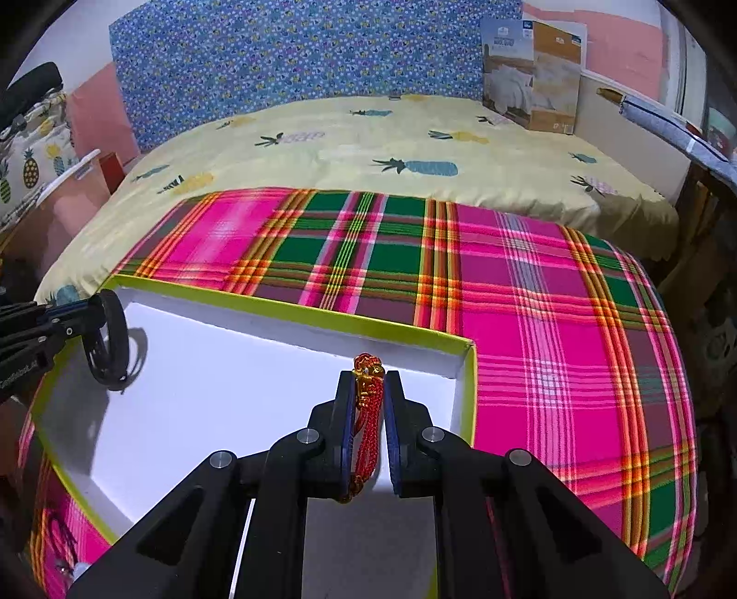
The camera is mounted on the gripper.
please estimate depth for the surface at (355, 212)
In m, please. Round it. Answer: About 0.25 m.
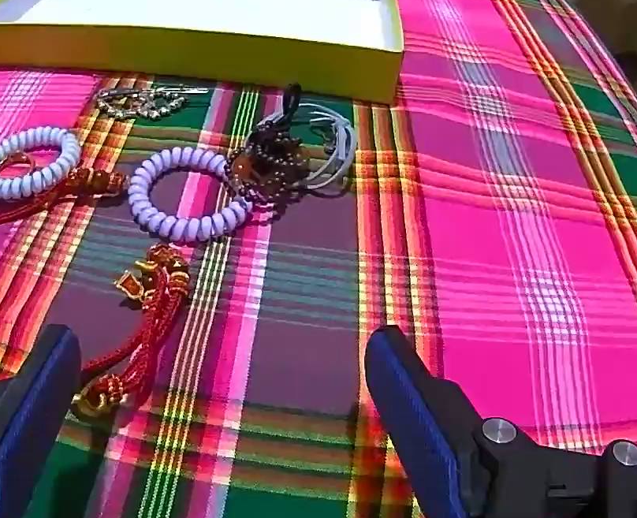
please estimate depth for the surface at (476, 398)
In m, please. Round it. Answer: About 0.16 m.
